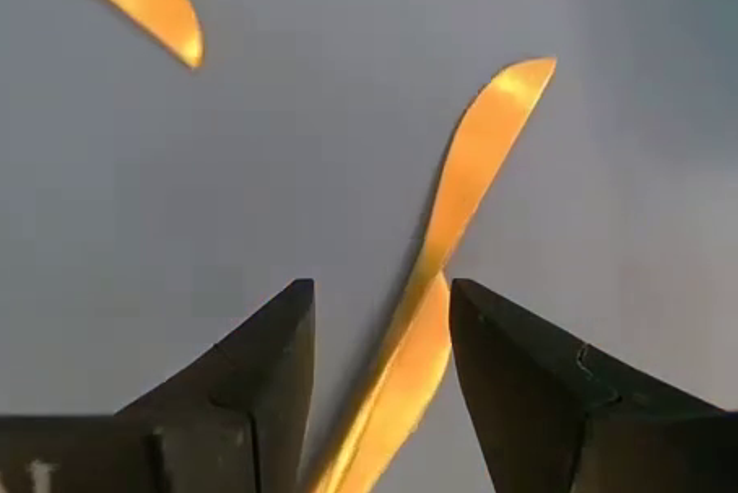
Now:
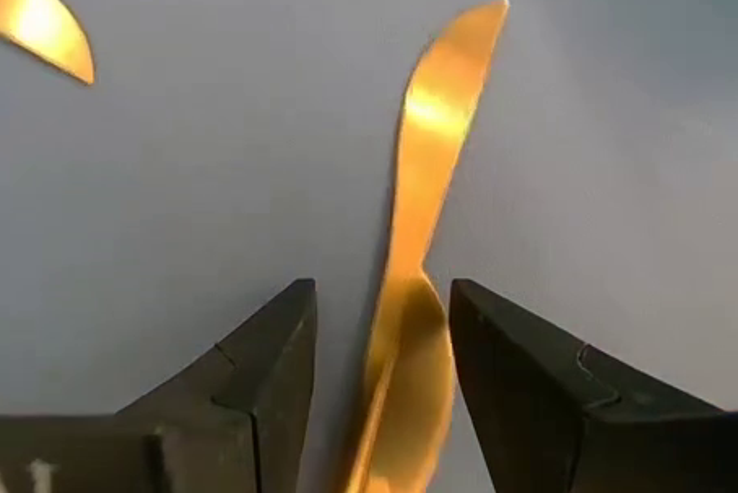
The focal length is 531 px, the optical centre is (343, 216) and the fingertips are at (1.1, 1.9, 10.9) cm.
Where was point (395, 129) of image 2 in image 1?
[442, 155]
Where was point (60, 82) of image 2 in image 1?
[172, 65]
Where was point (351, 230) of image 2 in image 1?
[386, 237]
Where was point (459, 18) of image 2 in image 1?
[513, 67]
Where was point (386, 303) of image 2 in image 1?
[404, 306]
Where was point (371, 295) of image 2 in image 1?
[392, 298]
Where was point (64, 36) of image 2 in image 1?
[180, 24]
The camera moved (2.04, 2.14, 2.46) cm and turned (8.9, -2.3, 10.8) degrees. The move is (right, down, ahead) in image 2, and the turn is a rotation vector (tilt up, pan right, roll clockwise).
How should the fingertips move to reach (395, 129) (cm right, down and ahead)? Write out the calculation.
In image 1: (442, 155)
Lens distortion: small
With the camera's turn undone = (442, 155) rotated by (-8.9, 2.3, -10.8) degrees = (458, 218)
Disparity in y = 218 - 129 = 89 px
Pixels from centre = 218 - 216 = 2 px
Depth = (focal length · move down - pixels from centre · move ahead) / disparity = (531 · 2.14 - 2 · 2.46) / 89 = (1136.34 - 4.92) / 89 = 1131.42 / 89 = 12.7 cm
Right of the camera = (x - centre x) · depth / focal length = (395 - 343) · 12.7 / 531 = 1.2 cm
Down from the camera = (y - centre y) · depth / focal length = (129 - 216) · 12.7 / 531 = -2.1 cm
Offset = (right, down, depth) - fingertips = (1.2, -2.1, 12.7) - (1.1, 1.9, 10.9) = (0.1, -4.0, 1.8) cm
Is that point where the fingertips would close? no
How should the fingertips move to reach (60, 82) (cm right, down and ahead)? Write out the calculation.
In image 1: (172, 65)
Lens distortion: small
With the camera's turn undone = (172, 65) rotated by (-8.9, 2.3, -10.8) degrees = (183, 183)
Disparity in x = 183 - 60 = 123 px
Pixels from centre = 183 - 343 = -160 px
Depth = (focal length · move right - pixels from centre · move ahead) / disparity = (531 · 2.04 - (-160) · 2.46) / 123 = (1083.24 - (-393.6)) / 123 = 1476.84 / 123 = 12.0 cm
Right of the camera = (x - centre x) · depth / focal length = (60 - 343) · 12.0 / 531 = -6.4 cm
Down from the camera = (y - centre y) · depth / focal length = (82 - 216) · 12.0 / 531 = -3.0 cm
Offset = (right, down, depth) - fingertips = (-6.4, -3.0, 12.0) - (1.1, 1.9, 10.9) = (-7.5, -4.9, 1.1) cm
Is that point where the fingertips would close? no
